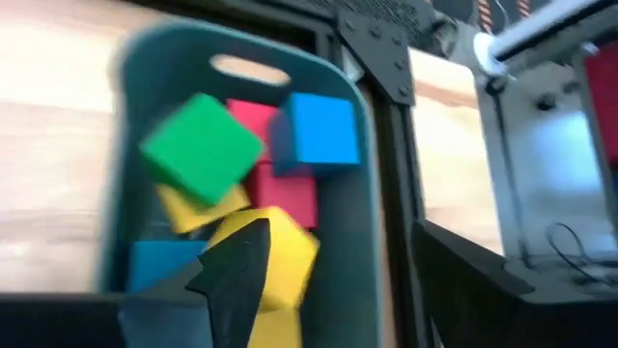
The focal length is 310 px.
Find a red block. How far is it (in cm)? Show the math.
Location: (286, 192)
Edges: (246, 183), (316, 204)
Span in pixels = √((316 − 246)² + (204 − 183)²) = 73 px
True span ≈ 3.6 cm
Distance from the camera = focal length × true span / span in pixels = 310 × 3.6 / 73 = 15.3 cm
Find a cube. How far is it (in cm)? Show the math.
Location: (200, 150)
Edges: (168, 120), (233, 185)
Span in pixels = √((233 − 168)² + (185 − 120)²) = 92 px
True span ≈ 3.0 cm
Distance from the camera = focal length × true span / span in pixels = 310 × 3.0 / 92 = 10.1 cm
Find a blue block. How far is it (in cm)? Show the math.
Location: (312, 130)
Edges: (270, 137), (355, 128)
Span in pixels = √((355 − 270)² + (137 − 128)²) = 85 px
True span ≈ 3.8 cm
Distance from the camera = focal length × true span / span in pixels = 310 × 3.8 / 85 = 13.9 cm
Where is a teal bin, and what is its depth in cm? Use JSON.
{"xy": [168, 72], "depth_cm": 12.8}
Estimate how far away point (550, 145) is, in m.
2.030
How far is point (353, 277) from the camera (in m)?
0.138
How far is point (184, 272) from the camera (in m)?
0.068
